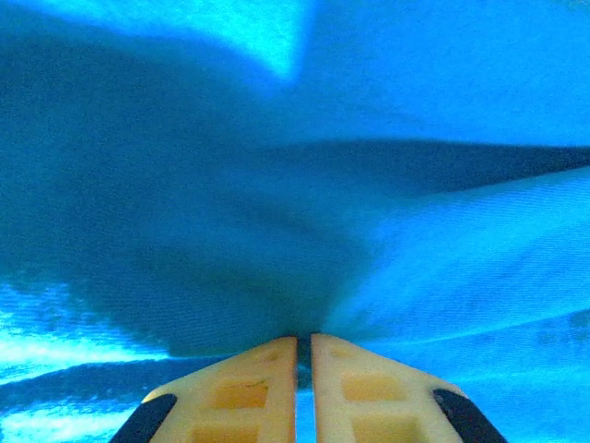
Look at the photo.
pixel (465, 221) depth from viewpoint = 8.6 centimeters
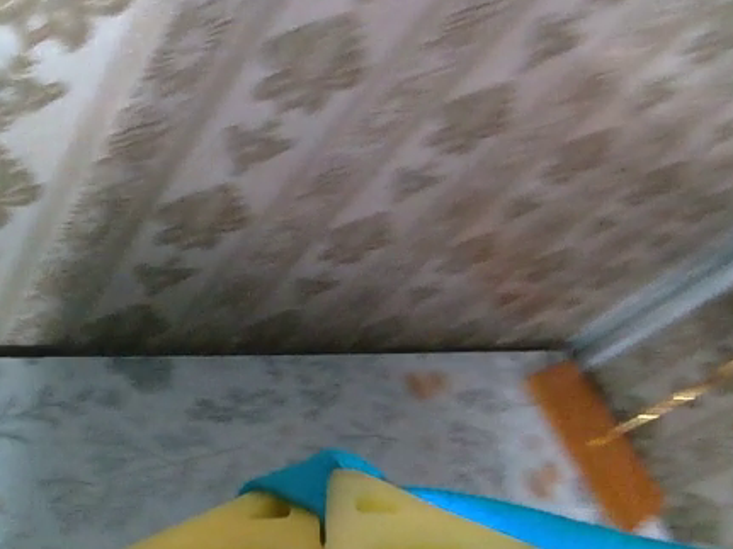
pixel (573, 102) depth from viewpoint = 48.4 centimeters
